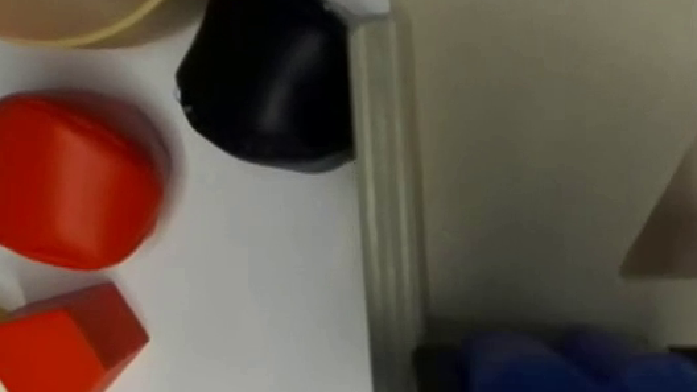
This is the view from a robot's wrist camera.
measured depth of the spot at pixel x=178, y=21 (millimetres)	297
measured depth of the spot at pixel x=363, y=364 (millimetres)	314
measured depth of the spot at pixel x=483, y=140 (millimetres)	177
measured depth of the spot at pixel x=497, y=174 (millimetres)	178
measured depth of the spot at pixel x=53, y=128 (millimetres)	275
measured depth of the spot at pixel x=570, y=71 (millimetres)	173
